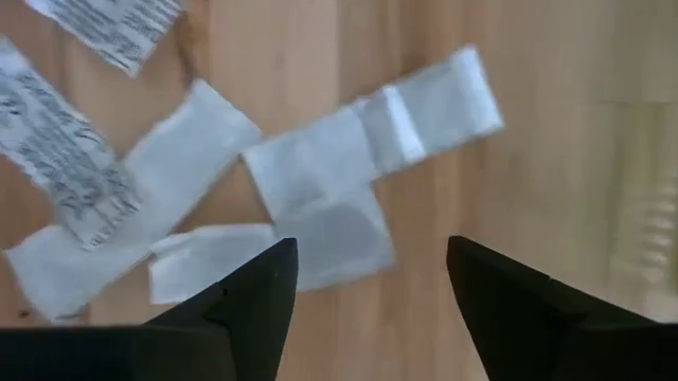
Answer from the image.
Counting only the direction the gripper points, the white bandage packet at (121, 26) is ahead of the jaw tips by 29 millimetres.
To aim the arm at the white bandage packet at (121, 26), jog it 85 millimetres left and 67 millimetres up.
